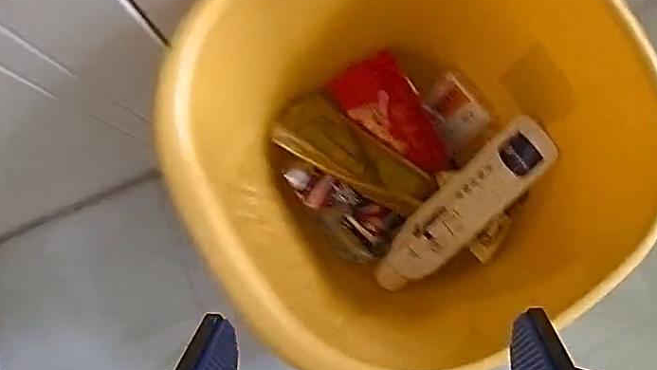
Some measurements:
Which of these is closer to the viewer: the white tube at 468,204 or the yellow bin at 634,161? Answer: The yellow bin, it seems.
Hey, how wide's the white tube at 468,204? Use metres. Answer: Probably around 0.042 m.
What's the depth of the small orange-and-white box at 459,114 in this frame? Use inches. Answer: Roughly 17.4 in.
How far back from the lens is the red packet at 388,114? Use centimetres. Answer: I'd say 42.8 cm.
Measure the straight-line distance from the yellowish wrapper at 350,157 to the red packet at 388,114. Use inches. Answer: Estimated: 1.7 in.
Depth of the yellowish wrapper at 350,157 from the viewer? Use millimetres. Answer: About 417 mm.
